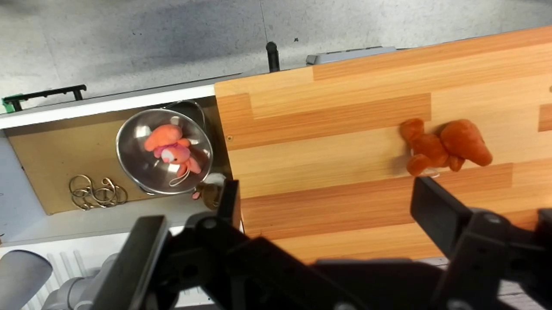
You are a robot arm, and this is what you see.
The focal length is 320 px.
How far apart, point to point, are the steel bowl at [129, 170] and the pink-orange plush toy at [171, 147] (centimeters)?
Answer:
About 6.4 cm apart.
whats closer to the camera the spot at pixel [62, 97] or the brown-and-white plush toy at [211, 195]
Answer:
The brown-and-white plush toy at [211, 195], I think.
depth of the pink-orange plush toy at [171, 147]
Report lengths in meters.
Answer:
It's about 0.420 m away.
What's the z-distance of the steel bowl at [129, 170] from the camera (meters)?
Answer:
Around 0.418 m.
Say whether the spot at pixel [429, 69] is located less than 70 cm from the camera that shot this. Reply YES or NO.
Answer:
YES.
